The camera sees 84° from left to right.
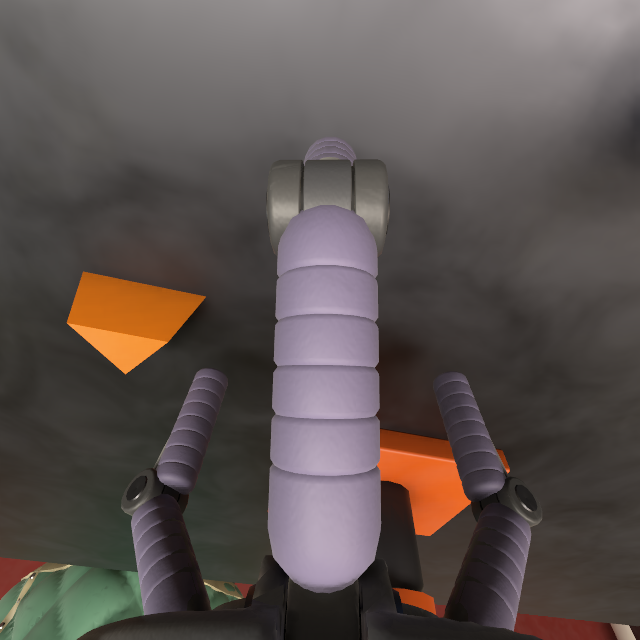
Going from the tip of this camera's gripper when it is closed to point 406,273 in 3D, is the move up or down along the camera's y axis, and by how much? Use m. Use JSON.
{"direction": "up", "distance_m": 0.021}

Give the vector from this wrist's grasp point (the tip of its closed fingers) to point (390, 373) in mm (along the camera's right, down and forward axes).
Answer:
(32, 25, 47)

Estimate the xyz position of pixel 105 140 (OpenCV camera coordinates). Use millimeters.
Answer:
(-68, -57, 113)

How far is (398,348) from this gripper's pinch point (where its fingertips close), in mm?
50

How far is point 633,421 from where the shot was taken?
0.651ft

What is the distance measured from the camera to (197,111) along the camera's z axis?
4.21 inches

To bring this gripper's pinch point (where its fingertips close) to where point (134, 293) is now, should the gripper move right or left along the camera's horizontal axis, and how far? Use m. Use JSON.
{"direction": "left", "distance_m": 0.079}

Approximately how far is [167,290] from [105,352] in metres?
0.034

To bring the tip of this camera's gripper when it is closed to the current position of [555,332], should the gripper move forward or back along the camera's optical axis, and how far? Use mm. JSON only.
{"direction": "forward", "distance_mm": 26}

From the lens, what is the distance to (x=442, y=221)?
0.416 feet

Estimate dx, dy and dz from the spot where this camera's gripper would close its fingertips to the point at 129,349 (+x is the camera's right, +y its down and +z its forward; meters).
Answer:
(-0.077, 0.009, 0.004)

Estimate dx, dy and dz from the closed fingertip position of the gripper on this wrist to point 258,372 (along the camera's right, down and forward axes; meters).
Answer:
(-0.035, 0.025, 0.049)

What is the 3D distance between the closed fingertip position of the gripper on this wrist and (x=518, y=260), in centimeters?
7.7

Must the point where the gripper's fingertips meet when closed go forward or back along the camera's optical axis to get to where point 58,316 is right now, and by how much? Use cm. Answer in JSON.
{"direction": "forward", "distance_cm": 2.9}

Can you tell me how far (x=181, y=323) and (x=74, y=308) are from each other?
1.53 inches

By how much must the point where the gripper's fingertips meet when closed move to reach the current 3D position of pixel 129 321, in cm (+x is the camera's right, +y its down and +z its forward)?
(-7.7, -0.1, 0.3)

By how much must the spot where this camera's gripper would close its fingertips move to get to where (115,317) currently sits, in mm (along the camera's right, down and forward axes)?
(-82, -3, 2)

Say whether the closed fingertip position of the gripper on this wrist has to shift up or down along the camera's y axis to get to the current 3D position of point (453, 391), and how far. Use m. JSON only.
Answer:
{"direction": "down", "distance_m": 0.026}

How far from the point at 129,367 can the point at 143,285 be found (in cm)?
3.4

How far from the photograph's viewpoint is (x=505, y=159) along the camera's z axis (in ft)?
0.370
